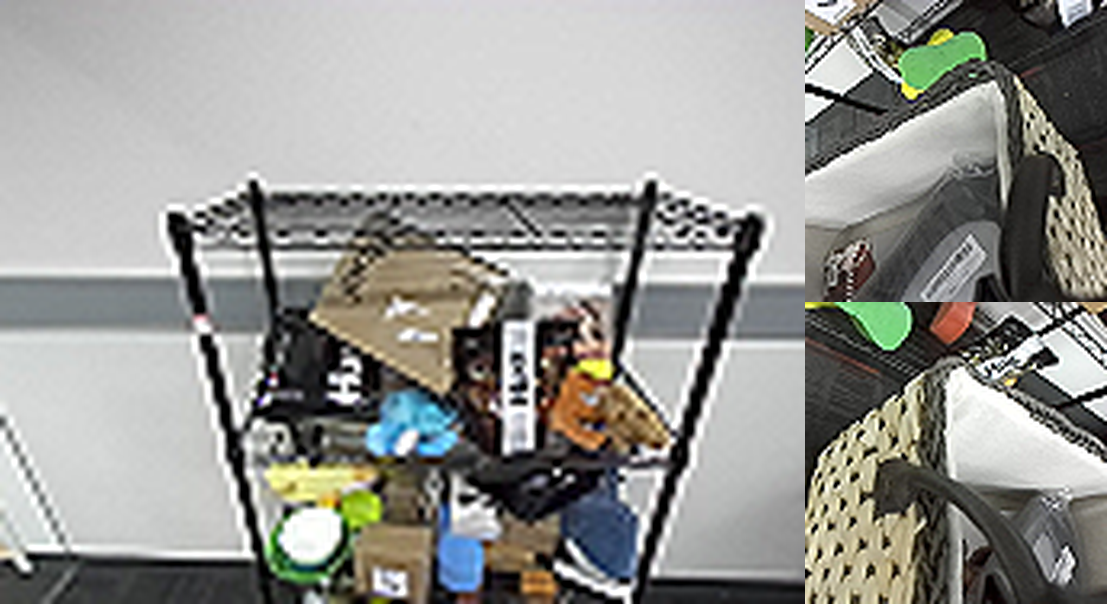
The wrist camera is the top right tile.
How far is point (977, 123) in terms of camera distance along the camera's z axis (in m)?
0.23

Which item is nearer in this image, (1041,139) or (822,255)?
(1041,139)

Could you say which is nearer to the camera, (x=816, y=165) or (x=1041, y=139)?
(x=1041, y=139)

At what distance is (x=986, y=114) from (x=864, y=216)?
27.0 centimetres

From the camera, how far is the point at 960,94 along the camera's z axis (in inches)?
8.09

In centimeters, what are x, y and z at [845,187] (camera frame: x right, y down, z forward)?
(-12.7, 4.2, 32.3)

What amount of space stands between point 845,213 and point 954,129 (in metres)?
0.24

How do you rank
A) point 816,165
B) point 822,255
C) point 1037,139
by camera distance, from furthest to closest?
point 822,255
point 816,165
point 1037,139

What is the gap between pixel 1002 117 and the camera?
0.592 feet

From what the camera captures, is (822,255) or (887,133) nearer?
(887,133)

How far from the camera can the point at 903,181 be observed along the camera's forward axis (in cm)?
31.9

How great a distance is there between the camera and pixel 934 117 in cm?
22.4

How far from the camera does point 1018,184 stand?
130mm

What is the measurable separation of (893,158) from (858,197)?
108 mm

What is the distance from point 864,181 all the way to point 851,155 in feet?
0.17

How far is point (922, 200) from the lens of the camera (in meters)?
0.36

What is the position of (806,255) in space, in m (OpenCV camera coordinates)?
(-0.206, 0.145, 0.389)

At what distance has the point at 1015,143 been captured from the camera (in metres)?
0.17

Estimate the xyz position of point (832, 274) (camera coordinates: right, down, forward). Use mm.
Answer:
(-170, 171, 387)

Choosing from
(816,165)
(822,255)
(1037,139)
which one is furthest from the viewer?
(822,255)

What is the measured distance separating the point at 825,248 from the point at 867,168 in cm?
20.1

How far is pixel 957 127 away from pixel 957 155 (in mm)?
46

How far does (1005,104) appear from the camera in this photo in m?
0.18
